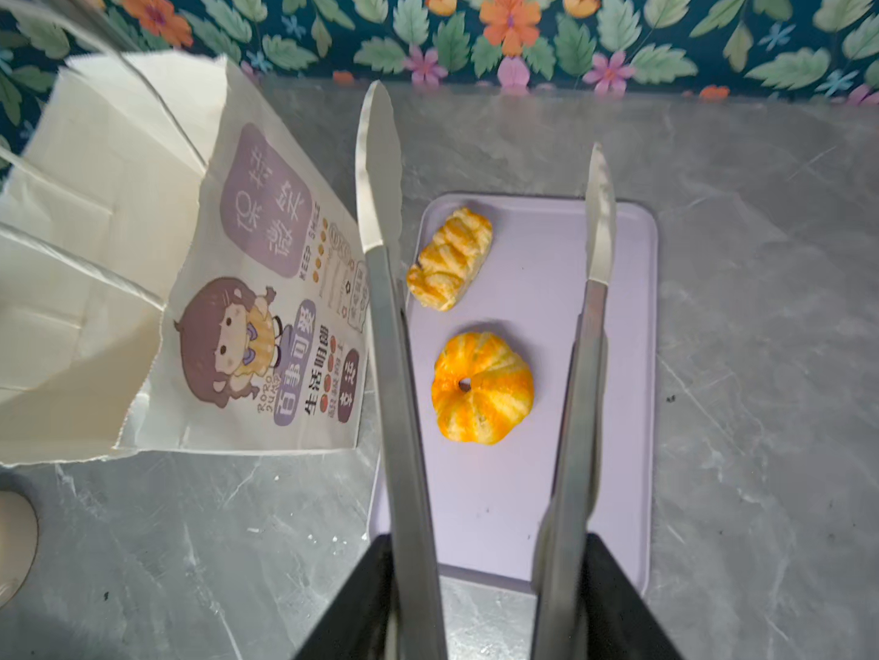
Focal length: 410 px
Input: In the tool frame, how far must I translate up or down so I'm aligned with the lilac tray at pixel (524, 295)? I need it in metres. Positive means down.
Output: 0.095
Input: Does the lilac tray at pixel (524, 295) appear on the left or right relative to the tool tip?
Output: right
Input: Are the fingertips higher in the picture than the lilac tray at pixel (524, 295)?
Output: no
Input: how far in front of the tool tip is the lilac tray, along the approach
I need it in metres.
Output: 0.358
